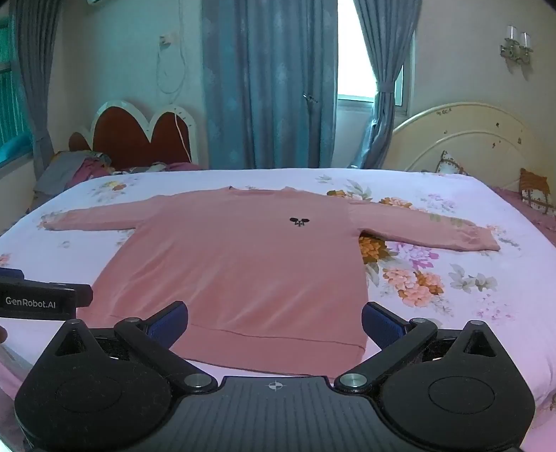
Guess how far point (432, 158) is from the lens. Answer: Around 158.6 cm.
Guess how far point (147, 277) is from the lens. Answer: Around 44.6 cm.
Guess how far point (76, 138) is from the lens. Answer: Around 185.7 cm.
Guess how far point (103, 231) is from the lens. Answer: Around 60.3 cm.
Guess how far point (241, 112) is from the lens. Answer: Around 161.9 cm.
